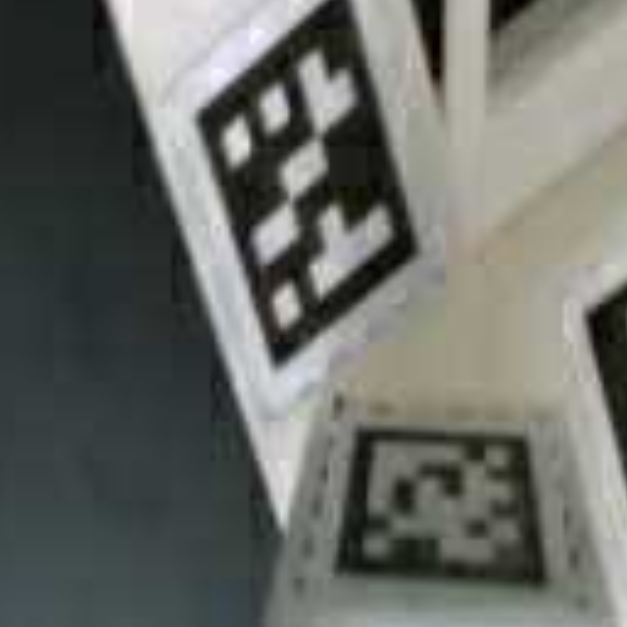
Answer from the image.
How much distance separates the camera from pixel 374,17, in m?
0.088
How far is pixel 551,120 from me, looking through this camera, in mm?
97
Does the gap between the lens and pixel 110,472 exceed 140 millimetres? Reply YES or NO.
YES
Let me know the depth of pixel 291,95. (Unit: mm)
91
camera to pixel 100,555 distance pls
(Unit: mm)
215
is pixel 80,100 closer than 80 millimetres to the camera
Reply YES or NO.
NO
